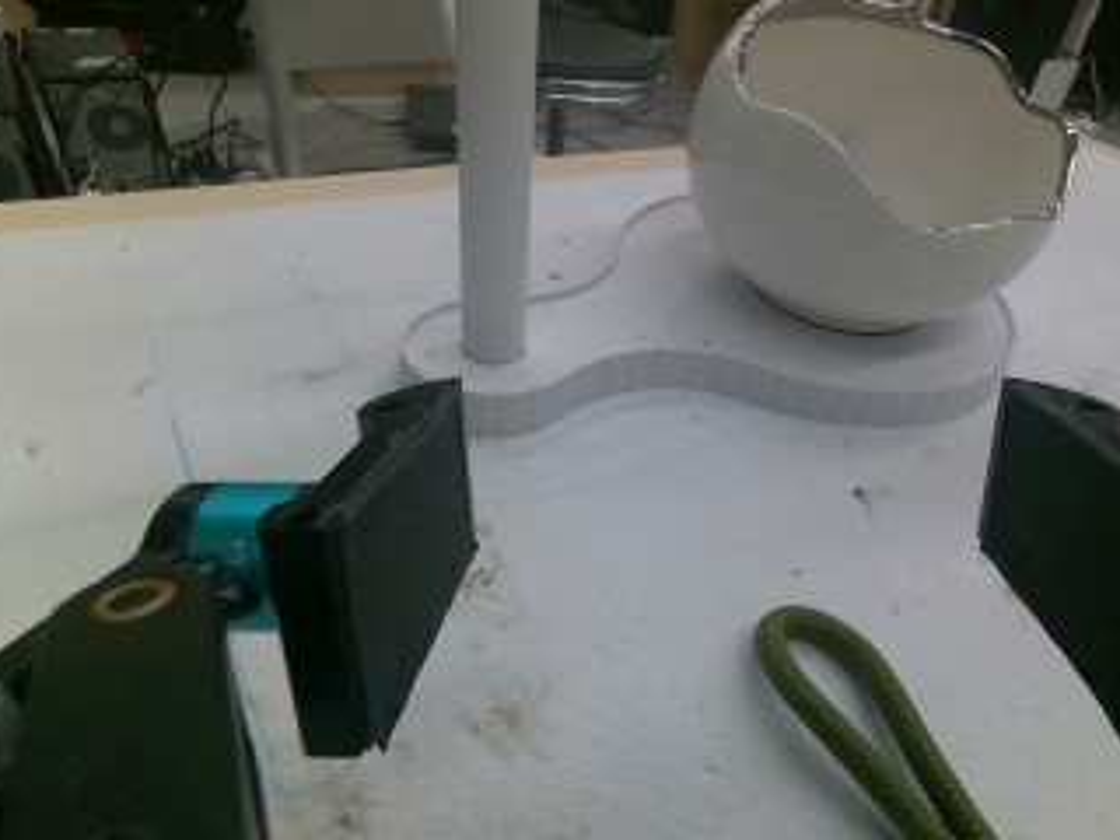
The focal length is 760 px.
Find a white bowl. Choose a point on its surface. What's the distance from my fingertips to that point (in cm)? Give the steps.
Where the fingertips would meet: at (726, 470), depth ≈ 11.4 cm
White bowl: at (827, 222), depth ≈ 23.9 cm
Forward = object depth - fingertip depth = 23.9 - 11.4 = 12.5 cm
Right of the fingertips ≈ 4.2 cm
Down from the fingertips ≈ -7.0 cm
Distance = sqrt(forward^2 + right^2 + down^2) = sqrt(12.5^2 + 4.2^2 + (-7.0)^2) = 14.9 cm
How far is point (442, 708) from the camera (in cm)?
16.3
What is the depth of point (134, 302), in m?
0.261
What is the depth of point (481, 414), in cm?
23.1
